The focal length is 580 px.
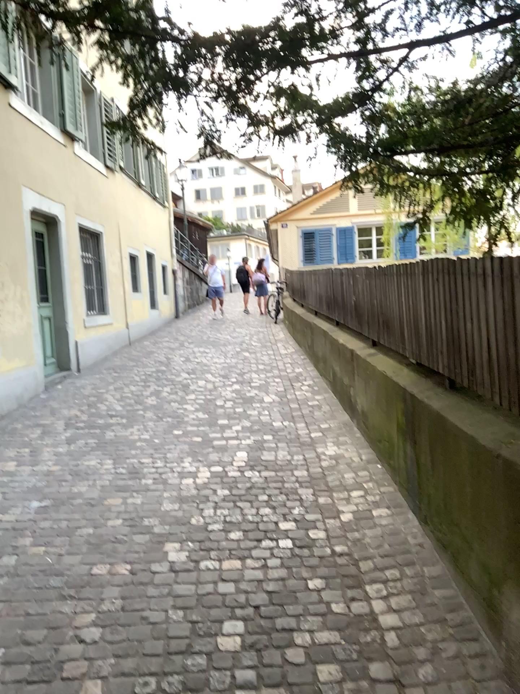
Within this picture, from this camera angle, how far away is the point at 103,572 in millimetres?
2799

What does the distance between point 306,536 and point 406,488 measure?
70 cm

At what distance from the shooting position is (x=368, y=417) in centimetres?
444

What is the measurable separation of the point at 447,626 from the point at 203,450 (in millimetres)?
2617

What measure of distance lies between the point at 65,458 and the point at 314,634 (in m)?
2.77

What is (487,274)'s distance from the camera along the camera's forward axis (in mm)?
2250

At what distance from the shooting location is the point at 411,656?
216 centimetres

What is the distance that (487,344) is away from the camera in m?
2.30

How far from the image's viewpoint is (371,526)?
10.4ft

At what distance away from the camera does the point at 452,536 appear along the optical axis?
253 cm

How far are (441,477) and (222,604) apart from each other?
113 centimetres

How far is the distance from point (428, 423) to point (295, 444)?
6.40 feet

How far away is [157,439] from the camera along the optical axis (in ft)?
16.1

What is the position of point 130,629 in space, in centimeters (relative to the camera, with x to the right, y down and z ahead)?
(-54, 116, 237)

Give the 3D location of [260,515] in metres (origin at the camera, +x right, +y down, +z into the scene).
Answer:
(-0.01, 1.00, 3.41)

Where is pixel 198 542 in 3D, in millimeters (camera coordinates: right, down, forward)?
(-339, 1055, 3098)

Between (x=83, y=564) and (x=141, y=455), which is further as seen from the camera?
(x=141, y=455)

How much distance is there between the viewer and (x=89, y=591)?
264cm

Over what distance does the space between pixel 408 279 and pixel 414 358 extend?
1.61ft
